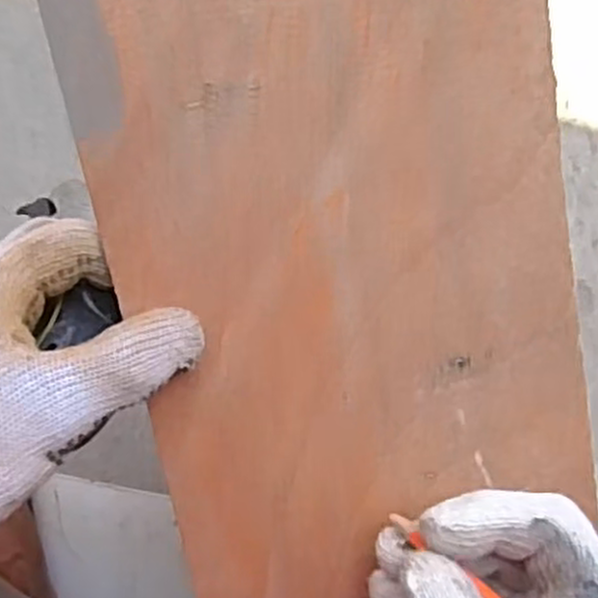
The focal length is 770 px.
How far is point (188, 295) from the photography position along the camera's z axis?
306 millimetres

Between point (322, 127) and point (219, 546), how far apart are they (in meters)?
0.184

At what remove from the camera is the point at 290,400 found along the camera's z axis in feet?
1.070

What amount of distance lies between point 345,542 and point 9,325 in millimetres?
175

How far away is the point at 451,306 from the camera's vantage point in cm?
32.5

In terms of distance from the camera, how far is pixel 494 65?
302mm

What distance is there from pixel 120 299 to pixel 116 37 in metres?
0.099

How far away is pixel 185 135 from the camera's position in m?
0.291

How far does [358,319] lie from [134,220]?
0.100m

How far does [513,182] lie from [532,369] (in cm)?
8.2

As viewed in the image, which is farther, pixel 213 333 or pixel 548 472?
pixel 548 472

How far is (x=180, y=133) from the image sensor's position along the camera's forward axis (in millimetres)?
290

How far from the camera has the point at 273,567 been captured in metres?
0.342

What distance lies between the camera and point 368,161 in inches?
11.99

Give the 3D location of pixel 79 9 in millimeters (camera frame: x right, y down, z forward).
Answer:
(-79, -103, 270)

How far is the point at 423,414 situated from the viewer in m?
0.335

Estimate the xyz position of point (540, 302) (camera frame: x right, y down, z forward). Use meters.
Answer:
(0.102, 0.002, 0.331)

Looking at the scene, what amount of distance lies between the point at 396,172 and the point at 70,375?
0.148m

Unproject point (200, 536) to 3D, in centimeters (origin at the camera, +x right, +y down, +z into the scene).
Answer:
(-4.3, 10.4, 33.4)
